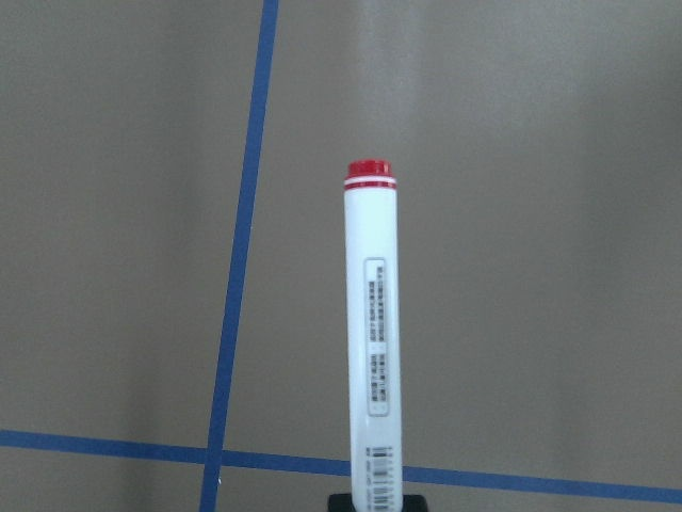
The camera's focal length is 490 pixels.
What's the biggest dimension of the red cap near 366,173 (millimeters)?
Approximately 12 millimeters.
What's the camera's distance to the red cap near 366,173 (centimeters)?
14 centimeters.
